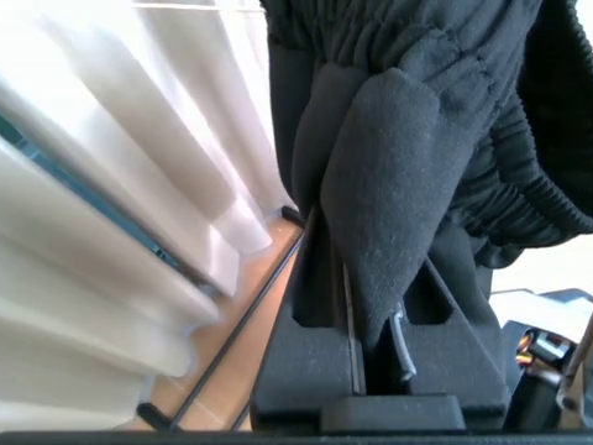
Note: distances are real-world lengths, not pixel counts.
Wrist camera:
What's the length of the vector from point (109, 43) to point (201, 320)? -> 91.7 cm
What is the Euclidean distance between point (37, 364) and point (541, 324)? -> 111.1 cm
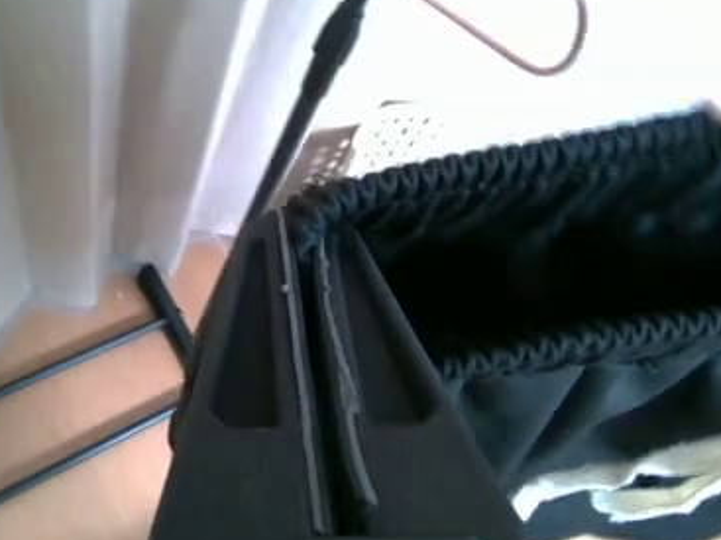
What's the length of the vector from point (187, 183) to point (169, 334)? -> 36.8 cm
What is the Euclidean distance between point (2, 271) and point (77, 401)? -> 30.4 cm
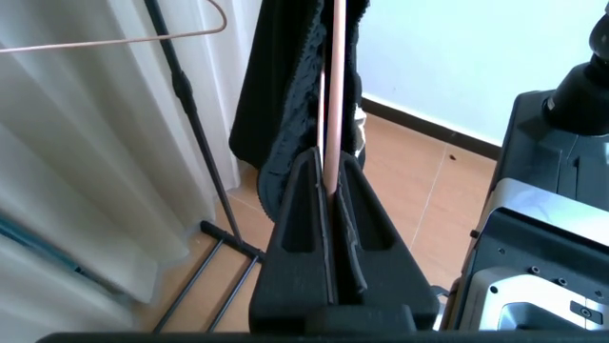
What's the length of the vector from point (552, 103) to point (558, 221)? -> 18.5 cm
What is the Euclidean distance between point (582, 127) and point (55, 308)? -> 119.9 cm
